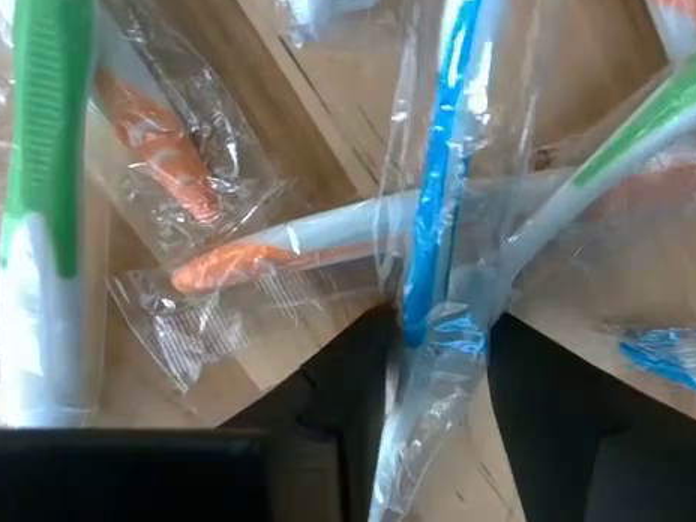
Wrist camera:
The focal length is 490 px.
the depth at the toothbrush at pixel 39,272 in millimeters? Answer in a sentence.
The depth of the toothbrush at pixel 39,272 is 89 mm.
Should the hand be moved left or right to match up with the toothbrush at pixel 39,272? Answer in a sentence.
In the photo, the toothbrush at pixel 39,272 is found to the left of the gripper.
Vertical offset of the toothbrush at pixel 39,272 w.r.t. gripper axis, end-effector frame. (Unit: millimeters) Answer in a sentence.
To bring the jaws onto the toothbrush at pixel 39,272 vertically in the wrist view, the gripper should travel 22 mm up.
